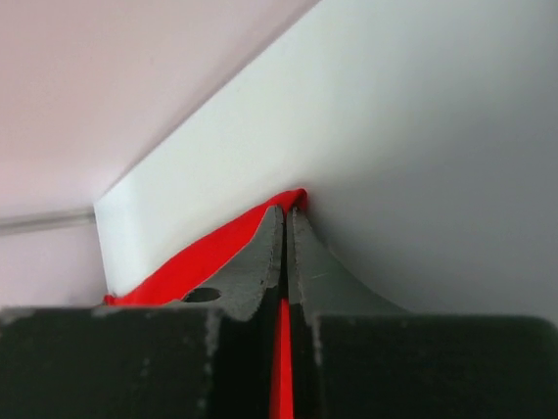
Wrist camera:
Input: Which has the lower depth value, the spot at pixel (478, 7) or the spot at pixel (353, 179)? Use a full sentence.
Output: Of the spot at pixel (478, 7) and the spot at pixel (353, 179), the one in front from the camera's view is the spot at pixel (478, 7).
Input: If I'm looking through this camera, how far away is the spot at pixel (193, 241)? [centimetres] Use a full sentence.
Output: From the viewpoint of this photo, the spot at pixel (193, 241) is 29.6 cm away.
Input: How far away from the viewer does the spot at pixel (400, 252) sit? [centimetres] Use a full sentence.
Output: Looking through the camera, the spot at pixel (400, 252) is about 14.7 cm away.
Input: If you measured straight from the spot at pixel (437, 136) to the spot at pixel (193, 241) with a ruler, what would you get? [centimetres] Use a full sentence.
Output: The 3D distance between the spot at pixel (437, 136) and the spot at pixel (193, 241) comes to 21.3 cm.
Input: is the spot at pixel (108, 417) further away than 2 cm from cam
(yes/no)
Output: Yes.
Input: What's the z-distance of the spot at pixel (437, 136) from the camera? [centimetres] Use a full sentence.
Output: In camera coordinates, the spot at pixel (437, 136) has a depth of 13.4 cm.
